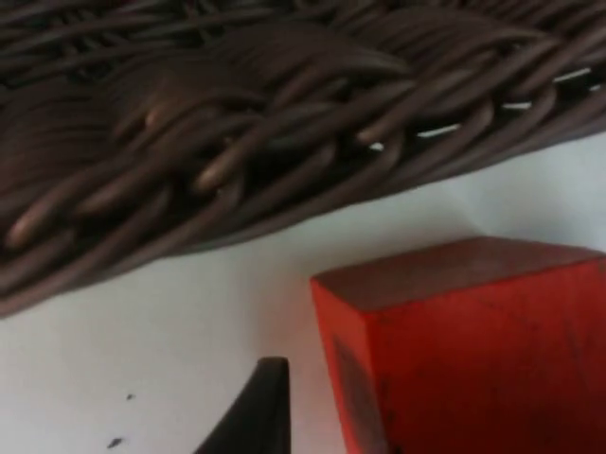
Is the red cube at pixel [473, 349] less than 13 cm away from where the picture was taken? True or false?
True.

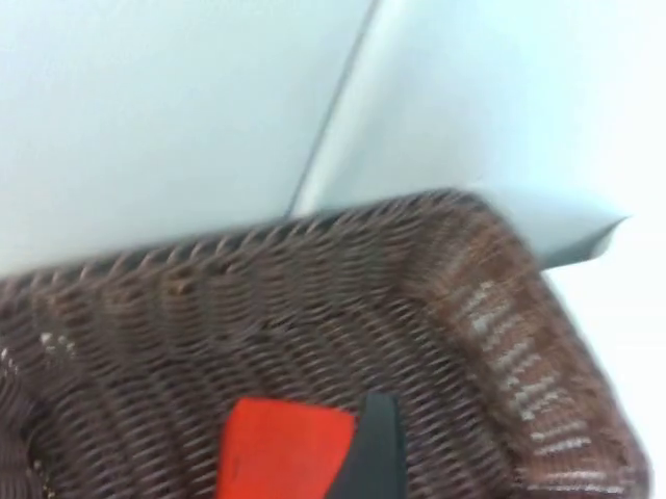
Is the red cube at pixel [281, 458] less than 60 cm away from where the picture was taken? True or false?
True.

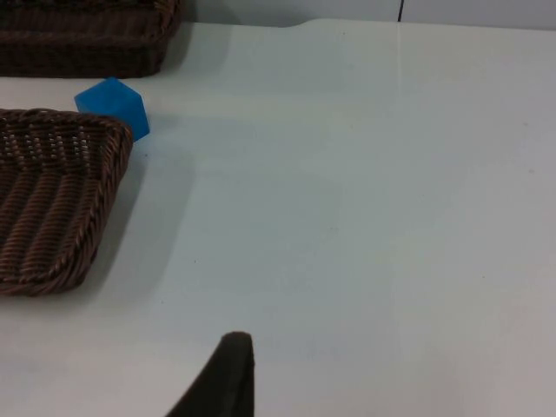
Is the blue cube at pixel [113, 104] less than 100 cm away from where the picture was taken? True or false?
True.

